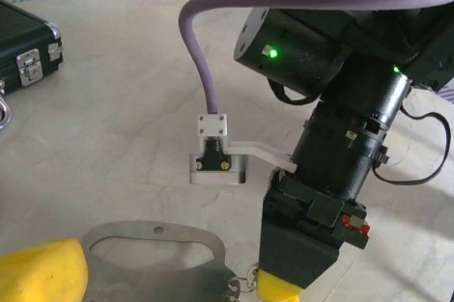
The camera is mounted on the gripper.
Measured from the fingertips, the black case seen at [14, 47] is 431 millimeters away.
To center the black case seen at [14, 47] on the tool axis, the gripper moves 277 millimeters left and 38 millimeters down.
